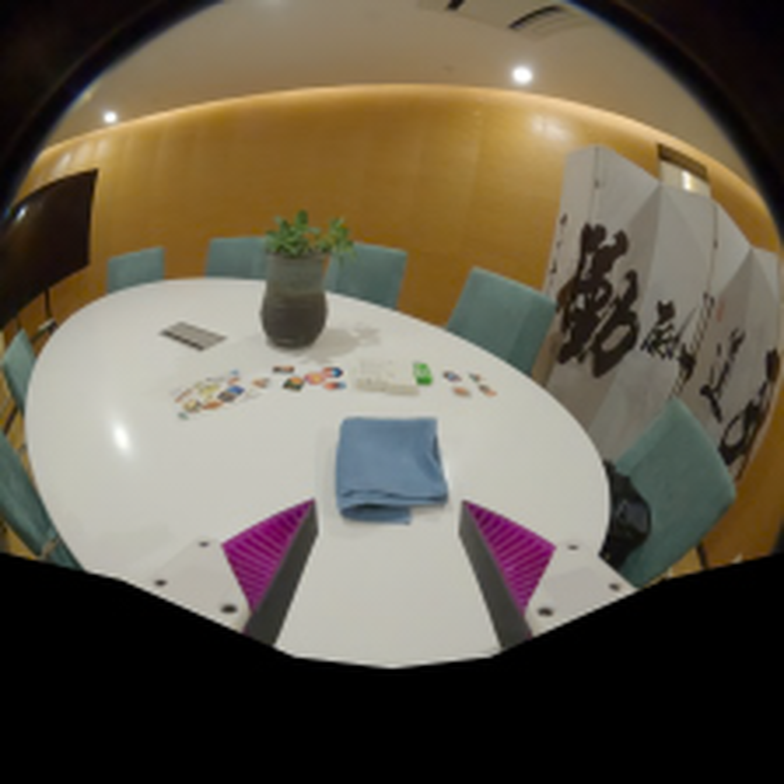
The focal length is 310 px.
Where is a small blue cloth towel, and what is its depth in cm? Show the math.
Position in the image: (390, 463)
Edges: (337, 470), (442, 470)
Apparent size = 442 - 337 = 105 px
Actual size: about 17.5 cm
Distance = focal length * actual size / apparent size = 310 * 17.5 / 105 = 51.7 cm
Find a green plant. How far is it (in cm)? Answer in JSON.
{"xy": [299, 288], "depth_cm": 77.5}
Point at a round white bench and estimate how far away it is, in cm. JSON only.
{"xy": [141, 439], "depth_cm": 46.1}
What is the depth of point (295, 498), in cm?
44.9
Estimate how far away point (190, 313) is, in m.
1.039
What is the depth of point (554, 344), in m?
1.440
